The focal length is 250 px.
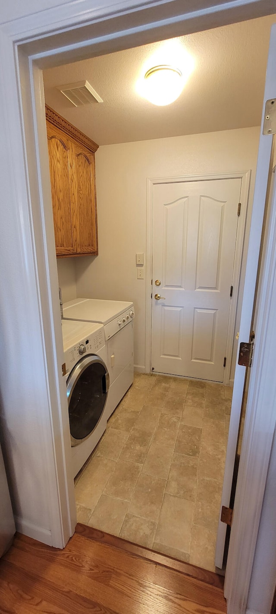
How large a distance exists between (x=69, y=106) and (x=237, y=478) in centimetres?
230

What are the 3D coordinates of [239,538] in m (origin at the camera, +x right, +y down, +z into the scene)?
(0.36, 0.81, 0.87)

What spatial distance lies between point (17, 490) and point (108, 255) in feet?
6.71

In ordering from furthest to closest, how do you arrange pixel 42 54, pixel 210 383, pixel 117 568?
pixel 210 383 > pixel 117 568 > pixel 42 54

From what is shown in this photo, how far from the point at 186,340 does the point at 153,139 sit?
1.95 meters

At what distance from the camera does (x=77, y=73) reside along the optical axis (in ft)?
4.41

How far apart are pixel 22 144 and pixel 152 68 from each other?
1050 millimetres

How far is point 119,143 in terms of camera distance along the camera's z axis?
7.66 ft

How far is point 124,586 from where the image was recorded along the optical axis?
103 centimetres

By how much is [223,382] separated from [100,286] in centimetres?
166

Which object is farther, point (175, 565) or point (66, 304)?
point (66, 304)

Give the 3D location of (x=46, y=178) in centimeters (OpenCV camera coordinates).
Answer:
(-32, -45, 87)

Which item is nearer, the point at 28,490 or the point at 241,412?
the point at 241,412

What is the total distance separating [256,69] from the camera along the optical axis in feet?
4.32

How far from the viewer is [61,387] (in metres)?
1.03

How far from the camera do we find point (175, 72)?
1.32 metres

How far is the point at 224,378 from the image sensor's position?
2.55 m

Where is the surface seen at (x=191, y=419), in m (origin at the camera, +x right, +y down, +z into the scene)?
(0.45, 0.95, 2.08)

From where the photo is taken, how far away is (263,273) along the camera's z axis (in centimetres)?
71

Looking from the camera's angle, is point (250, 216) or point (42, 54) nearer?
point (42, 54)

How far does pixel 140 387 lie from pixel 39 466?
5.04 ft

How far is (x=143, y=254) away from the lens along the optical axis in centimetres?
250

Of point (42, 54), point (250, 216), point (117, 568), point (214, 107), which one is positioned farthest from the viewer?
point (250, 216)
